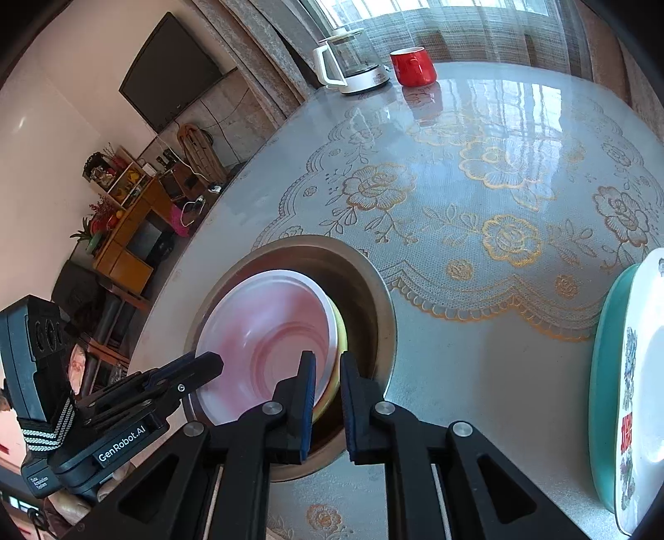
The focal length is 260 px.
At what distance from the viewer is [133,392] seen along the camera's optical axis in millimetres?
143

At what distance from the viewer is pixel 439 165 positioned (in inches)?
9.52

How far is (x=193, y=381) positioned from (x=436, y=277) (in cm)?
19.0

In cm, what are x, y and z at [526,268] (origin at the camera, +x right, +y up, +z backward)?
(15.3, 1.6, -14.9)

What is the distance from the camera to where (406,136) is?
11.61 inches

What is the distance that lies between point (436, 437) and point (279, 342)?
142mm

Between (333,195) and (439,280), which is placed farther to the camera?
(333,195)

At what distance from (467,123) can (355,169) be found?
0.186 m

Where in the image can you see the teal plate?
(602,374)

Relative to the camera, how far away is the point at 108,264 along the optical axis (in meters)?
1.717

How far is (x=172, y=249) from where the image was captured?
2306mm

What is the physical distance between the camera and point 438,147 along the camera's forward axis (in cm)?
25.8

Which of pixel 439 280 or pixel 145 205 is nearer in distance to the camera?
pixel 439 280

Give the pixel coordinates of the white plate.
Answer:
[641, 395]

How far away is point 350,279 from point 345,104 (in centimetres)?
50.2

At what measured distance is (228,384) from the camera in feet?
0.571

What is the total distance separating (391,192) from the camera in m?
0.250

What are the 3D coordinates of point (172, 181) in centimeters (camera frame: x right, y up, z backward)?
(-135.3, 96.2, -180.1)

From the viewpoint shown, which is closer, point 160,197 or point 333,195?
point 333,195
